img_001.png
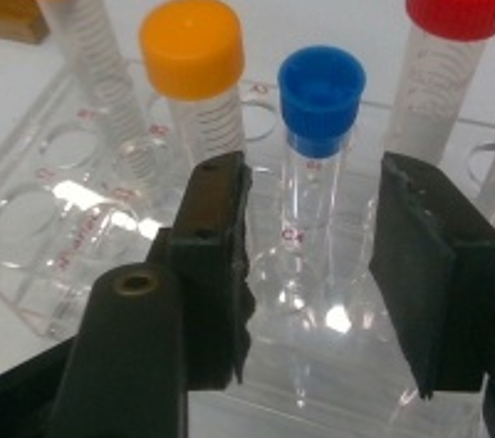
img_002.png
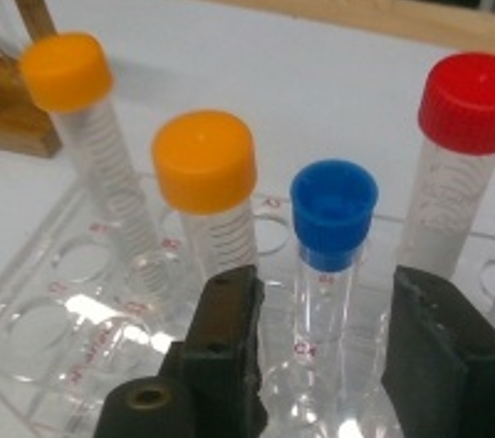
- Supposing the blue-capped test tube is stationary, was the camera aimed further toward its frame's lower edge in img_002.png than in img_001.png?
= no
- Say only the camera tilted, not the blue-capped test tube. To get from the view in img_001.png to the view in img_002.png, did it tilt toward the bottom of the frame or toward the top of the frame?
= toward the top of the frame
